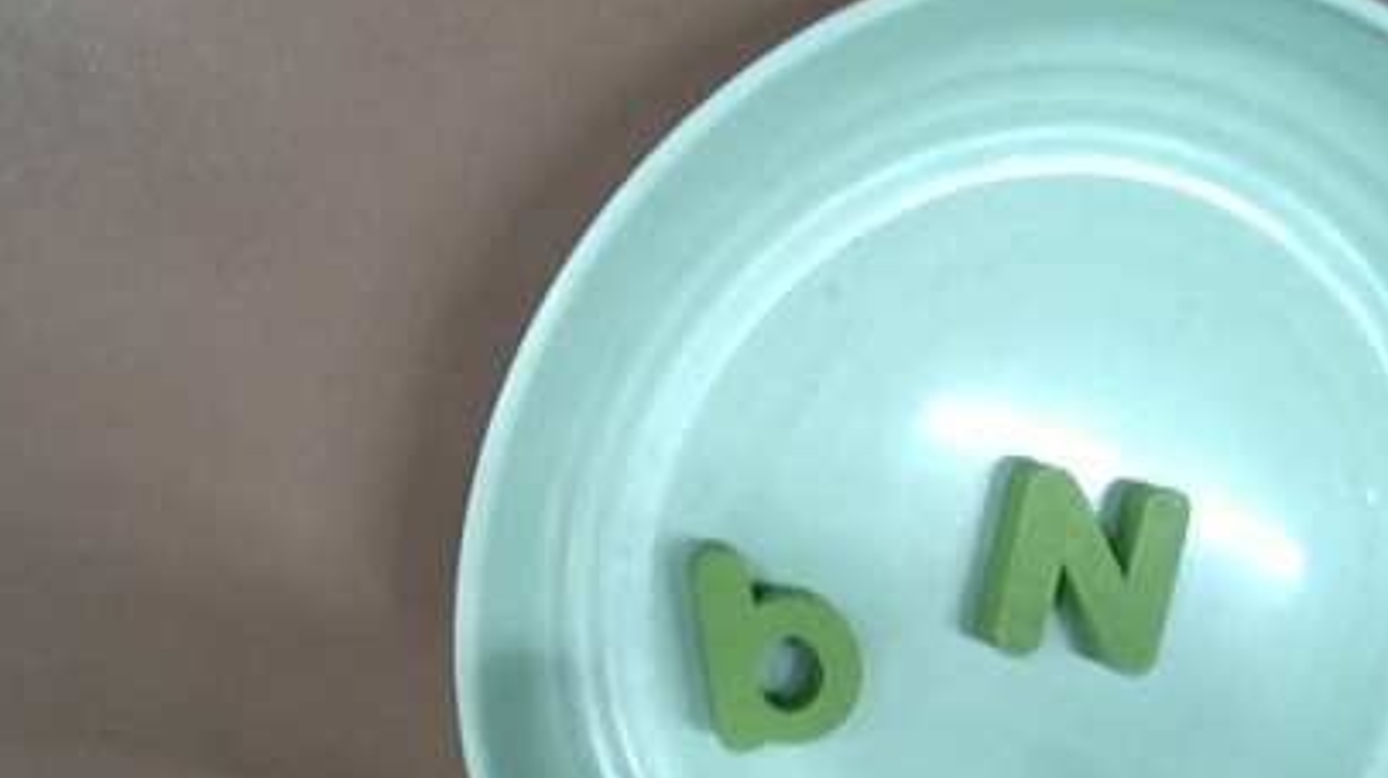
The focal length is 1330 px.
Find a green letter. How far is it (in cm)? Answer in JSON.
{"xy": [1053, 556], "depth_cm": 21.3}
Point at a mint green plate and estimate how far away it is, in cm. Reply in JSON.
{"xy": [1184, 221], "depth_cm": 21.6}
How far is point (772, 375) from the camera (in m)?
0.21
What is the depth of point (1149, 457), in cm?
22.1
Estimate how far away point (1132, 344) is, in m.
0.22
